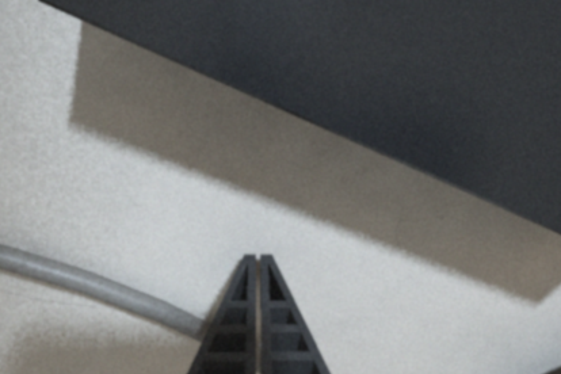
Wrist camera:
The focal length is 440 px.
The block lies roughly 7 cm from the fingertips.
